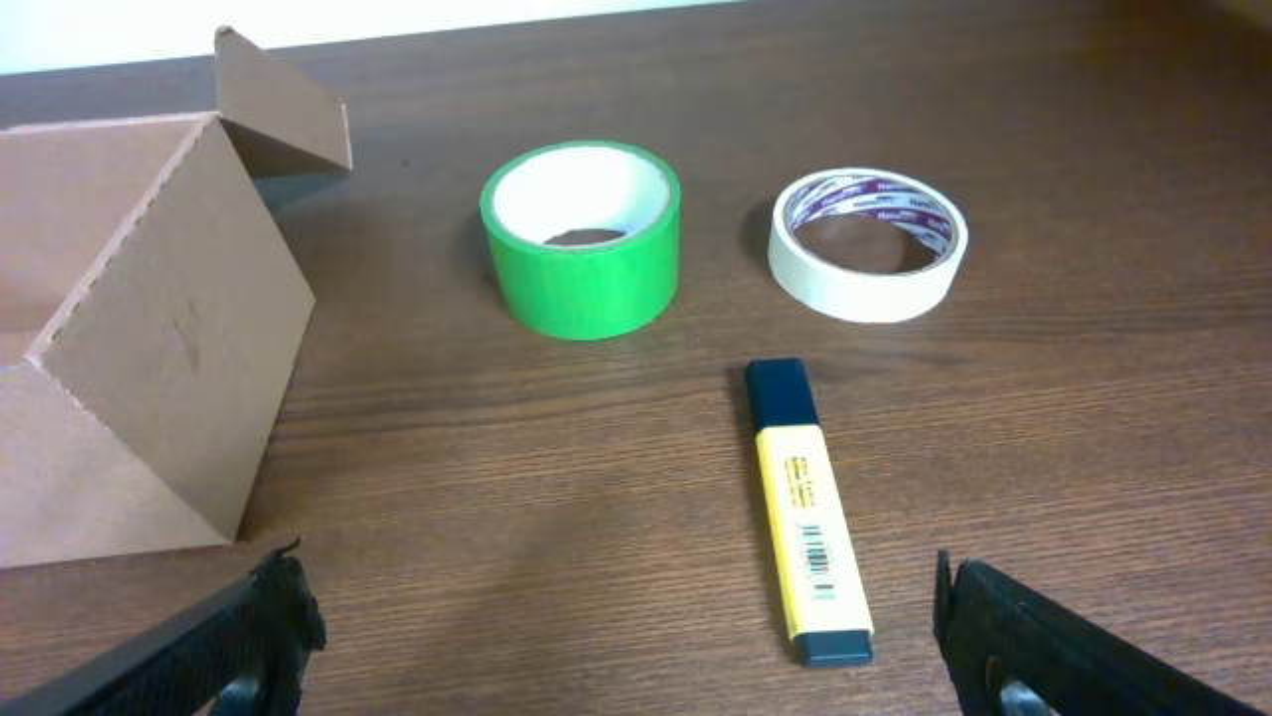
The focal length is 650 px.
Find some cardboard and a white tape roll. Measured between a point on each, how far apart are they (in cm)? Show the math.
Cardboard: pixel (156, 299), depth ≈ 20.5 cm
White tape roll: pixel (859, 297), depth ≈ 29.2 cm
Offset across the image ≈ 25.6 cm
Depth offset = 29.2 - 20.5 = 8.7 cm
Total distance = √(offset across the image² + depth offset²) = √(25.6² + 8.7²) = 27.0 cm
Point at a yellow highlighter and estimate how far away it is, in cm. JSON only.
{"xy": [823, 595], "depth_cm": 20.2}
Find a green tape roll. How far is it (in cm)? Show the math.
Pixel: (585, 291)
Opposite edges: (489, 240), (676, 240)
Apparent span = 676 - 489 = 187 px
Physical span ≈ 8.1 cm
Depth = focal length · physical span / apparent span = 650 · 8.1 / 187 = 28.2 cm
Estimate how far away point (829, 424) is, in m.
0.263
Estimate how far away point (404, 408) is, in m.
0.276
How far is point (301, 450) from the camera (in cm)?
26.4
